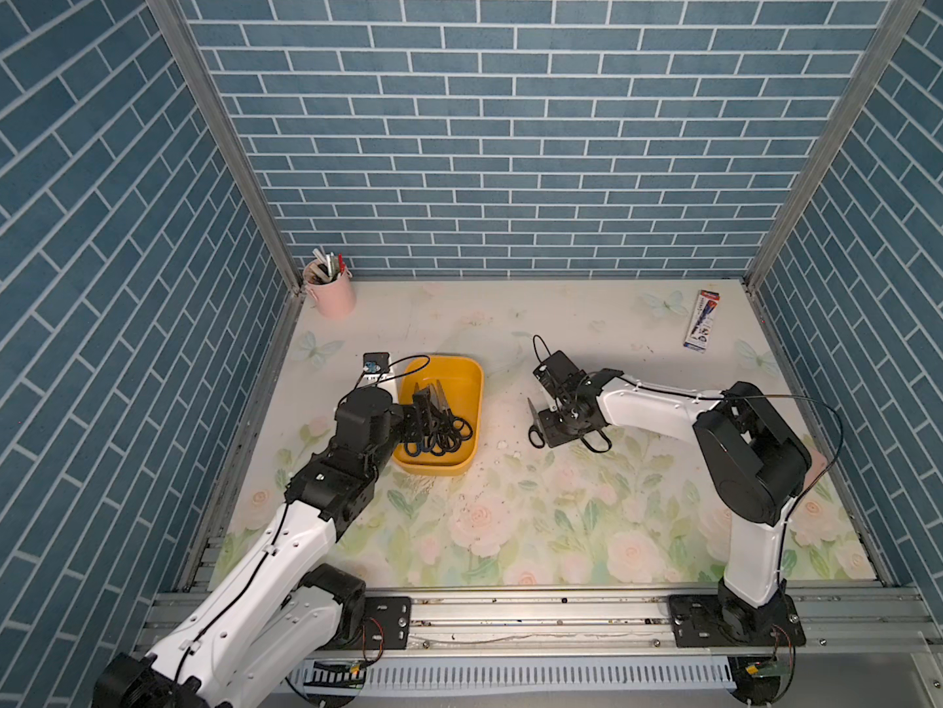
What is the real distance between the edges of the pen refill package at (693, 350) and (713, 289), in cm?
19.1
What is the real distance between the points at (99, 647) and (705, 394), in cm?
88.0
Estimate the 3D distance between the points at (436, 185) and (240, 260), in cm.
45.1
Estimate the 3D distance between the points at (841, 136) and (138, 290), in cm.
128.1
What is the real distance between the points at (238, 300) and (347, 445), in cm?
60.2
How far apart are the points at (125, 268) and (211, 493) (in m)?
0.460
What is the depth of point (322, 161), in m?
1.014
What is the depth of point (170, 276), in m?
0.809
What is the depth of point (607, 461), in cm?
93.2
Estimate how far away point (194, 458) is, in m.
0.878
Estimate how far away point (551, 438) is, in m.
0.859
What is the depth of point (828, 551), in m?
0.829
